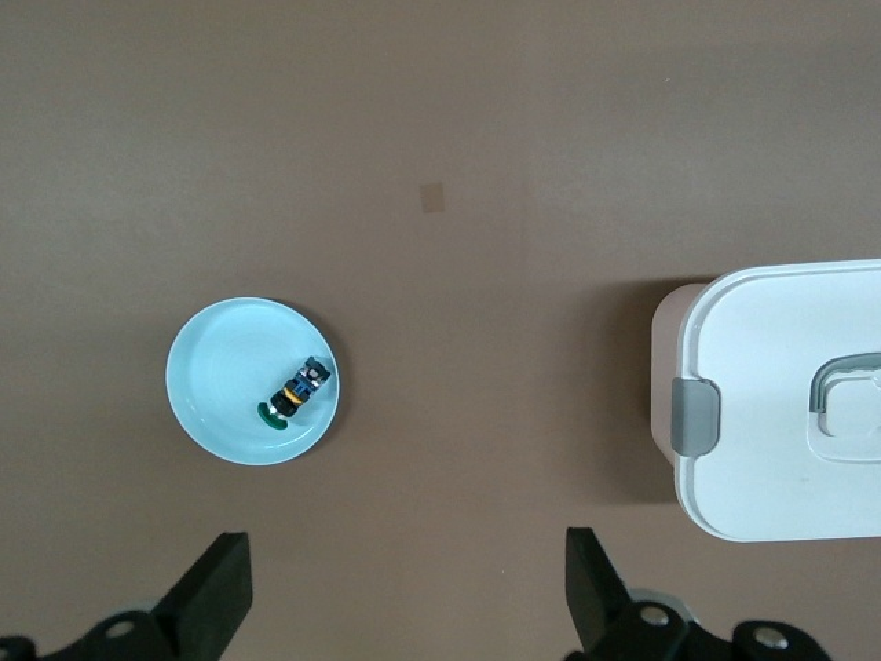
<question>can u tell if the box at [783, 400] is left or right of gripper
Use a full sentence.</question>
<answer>Relative to my fingers, the box at [783, 400] is on my right.</answer>
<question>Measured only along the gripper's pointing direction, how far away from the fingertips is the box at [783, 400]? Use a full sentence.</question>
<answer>The box at [783, 400] lies ahead of the gripper tips, along the gripper axis, by 27.5 centimeters.</answer>
